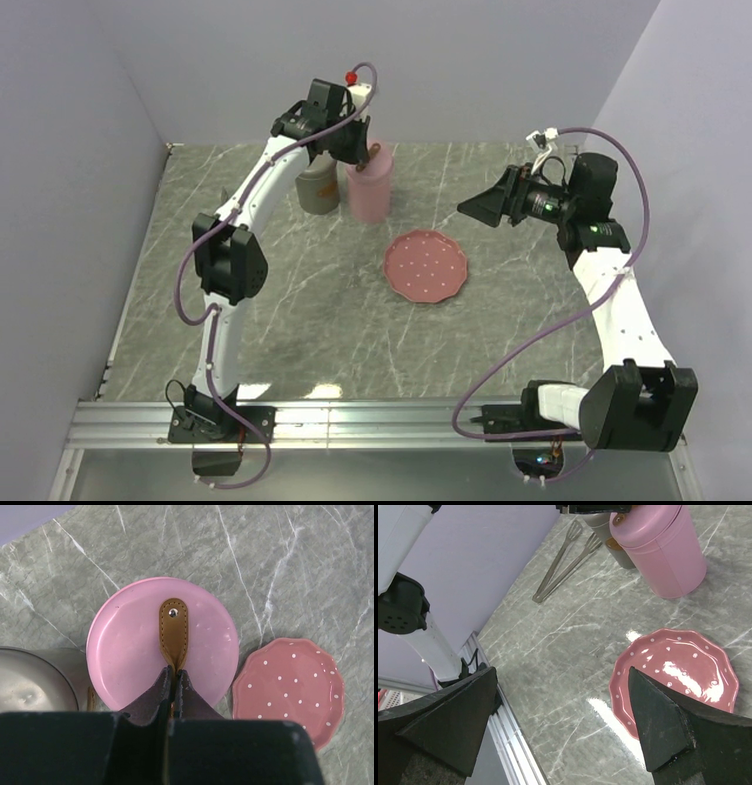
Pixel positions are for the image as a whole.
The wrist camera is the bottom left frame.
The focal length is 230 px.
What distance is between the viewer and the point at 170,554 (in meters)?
0.337

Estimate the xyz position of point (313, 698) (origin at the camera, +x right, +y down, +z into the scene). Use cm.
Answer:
(21.0, 8.7, 37.5)

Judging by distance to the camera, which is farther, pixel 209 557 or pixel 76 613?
pixel 209 557

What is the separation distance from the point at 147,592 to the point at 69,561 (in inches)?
9.07

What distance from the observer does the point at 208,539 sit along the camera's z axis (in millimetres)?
348

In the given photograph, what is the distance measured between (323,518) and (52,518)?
1.396 feet

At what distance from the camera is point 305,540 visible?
1.253 ft

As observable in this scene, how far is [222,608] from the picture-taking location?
15.6 centimetres

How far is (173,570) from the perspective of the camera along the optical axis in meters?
0.338

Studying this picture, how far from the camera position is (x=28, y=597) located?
0.300 metres

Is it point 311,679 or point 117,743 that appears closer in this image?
point 117,743

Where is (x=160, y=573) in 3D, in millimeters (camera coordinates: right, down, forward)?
(-37, -107, 334)

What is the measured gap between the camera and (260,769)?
29 millimetres

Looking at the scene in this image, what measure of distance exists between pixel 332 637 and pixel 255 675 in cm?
16.3

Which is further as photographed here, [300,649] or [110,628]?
[300,649]

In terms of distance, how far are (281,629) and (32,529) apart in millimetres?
390

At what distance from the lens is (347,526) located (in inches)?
15.68
